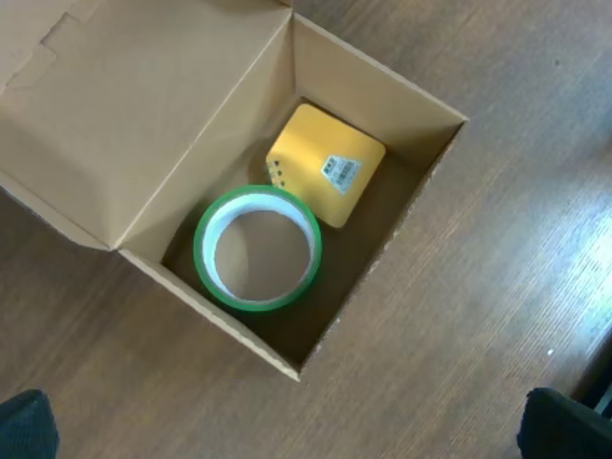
How far do I shift left or right to line up with the yellow notepad?
A. left by 2.4 cm
B. right by 2.4 cm
B. right by 2.4 cm
how far sideways is the hollow green tape roll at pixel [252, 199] from the tool tip
A. left by 3.0 cm
B. right by 3.0 cm
A. left by 3.0 cm
